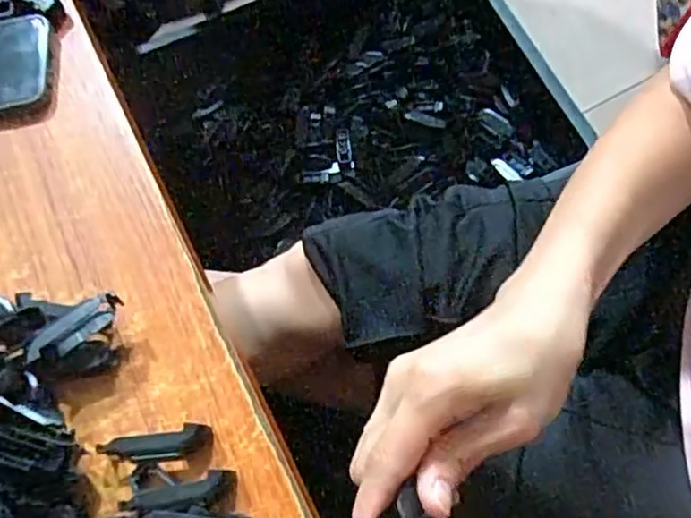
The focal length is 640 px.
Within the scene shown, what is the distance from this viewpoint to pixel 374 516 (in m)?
0.245

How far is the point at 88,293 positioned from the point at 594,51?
1.011 m

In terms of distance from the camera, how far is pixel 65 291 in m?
0.379

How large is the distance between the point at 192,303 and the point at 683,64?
0.303 m

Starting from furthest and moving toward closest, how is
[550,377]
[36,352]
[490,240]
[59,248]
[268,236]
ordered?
[268,236] > [490,240] > [59,248] > [36,352] > [550,377]

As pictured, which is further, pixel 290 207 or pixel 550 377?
pixel 290 207

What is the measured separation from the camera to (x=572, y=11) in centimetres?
112.3

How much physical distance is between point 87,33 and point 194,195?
0.361m

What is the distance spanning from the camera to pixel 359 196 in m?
0.800

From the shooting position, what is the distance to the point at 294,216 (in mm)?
796

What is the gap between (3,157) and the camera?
16.59 inches

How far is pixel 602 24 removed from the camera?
1107 mm

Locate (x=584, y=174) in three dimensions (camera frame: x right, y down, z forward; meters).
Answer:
(0.136, -0.048, 0.360)

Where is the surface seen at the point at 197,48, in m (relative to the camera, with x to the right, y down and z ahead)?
(-0.196, -0.279, 0.851)

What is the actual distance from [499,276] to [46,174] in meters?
0.309

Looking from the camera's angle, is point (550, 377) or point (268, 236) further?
point (268, 236)

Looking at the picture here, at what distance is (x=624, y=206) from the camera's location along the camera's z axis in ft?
1.061

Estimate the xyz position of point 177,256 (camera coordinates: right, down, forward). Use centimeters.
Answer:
(-9.9, -0.1, 37.8)

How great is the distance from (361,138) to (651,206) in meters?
0.513

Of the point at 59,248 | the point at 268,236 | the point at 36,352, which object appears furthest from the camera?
the point at 268,236

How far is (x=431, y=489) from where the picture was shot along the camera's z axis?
0.802 feet

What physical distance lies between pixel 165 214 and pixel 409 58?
1.796ft

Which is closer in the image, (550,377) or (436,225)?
(550,377)
